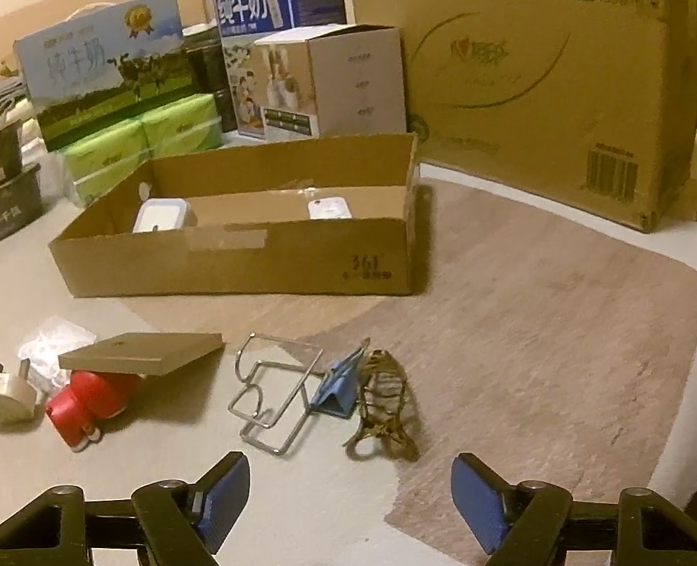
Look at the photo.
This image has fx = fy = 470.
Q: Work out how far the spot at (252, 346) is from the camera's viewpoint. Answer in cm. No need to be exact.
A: Roughly 33 centimeters.
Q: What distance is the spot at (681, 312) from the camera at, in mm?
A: Roughly 307 millimeters.
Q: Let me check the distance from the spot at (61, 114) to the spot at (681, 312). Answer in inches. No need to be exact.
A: Roughly 32 inches.
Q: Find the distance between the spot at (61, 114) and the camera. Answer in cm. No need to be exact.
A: Roughly 61 centimeters.
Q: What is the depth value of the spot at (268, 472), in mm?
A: Roughly 243 millimeters.
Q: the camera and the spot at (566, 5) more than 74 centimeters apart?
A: Nope.
